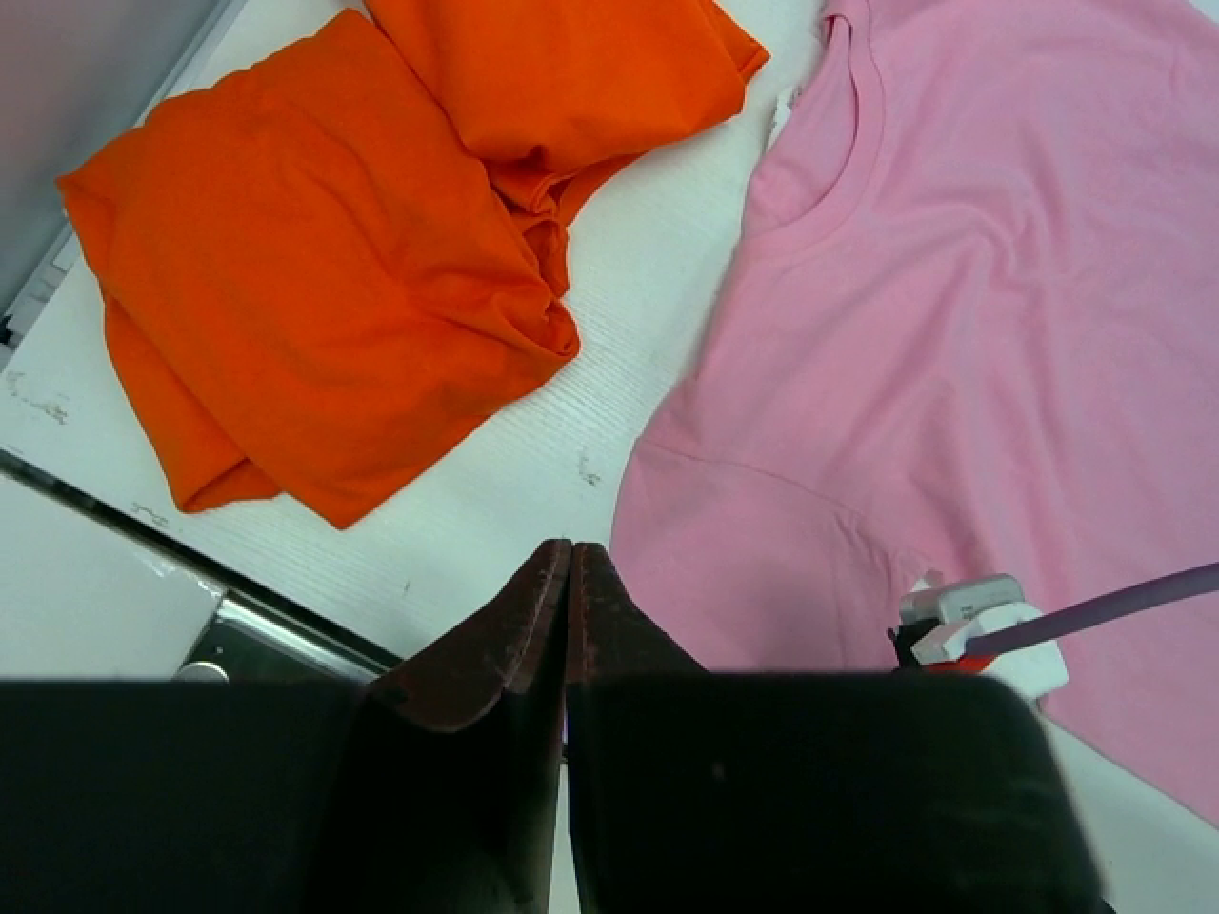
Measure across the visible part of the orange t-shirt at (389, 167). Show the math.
Real size ≈ 20.2 cm
Edge pixels: (298, 43), (545, 379)
Apparent size = √((545 - 298)² + (379 - 43)²) = 417 px
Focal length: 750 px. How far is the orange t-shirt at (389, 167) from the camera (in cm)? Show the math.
Distance from the camera = focal length × real size / apparent size = 750 × 20.2 / 417 = 36.3 cm
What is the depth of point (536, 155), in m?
0.36
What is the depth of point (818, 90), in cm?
43.1
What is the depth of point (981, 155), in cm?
45.6
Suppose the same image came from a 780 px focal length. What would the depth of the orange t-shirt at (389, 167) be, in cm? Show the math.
Distance from the camera = focal length × real size / apparent size = 780 × 20.2 / 417 = 37.8 cm
